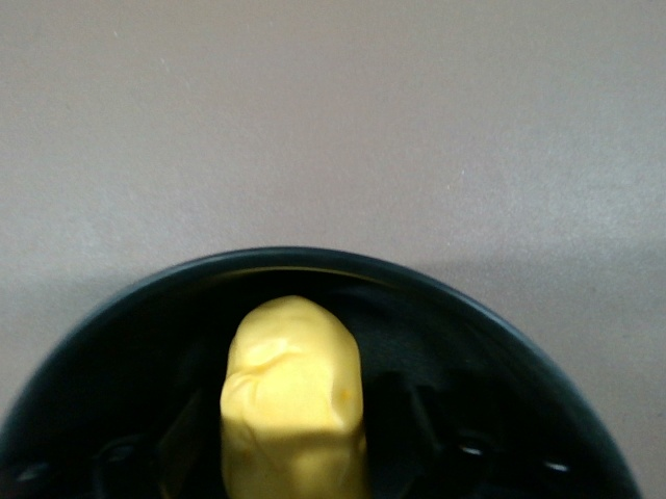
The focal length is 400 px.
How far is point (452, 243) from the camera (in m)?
0.174
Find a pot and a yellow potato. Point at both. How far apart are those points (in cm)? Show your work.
Pot: pixel (113, 353), depth ≈ 12.4 cm
Yellow potato: pixel (292, 389), depth ≈ 11.7 cm
Gap in the image plane ≈ 5.7 cm
Depth gap = 12.4 - 11.7 = 0.7 cm
Distance = √(gap in the image plane² + depth gap²) = √(5.7² + 0.7²) = 5.7 cm
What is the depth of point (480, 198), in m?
0.173
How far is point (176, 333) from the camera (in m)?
0.145
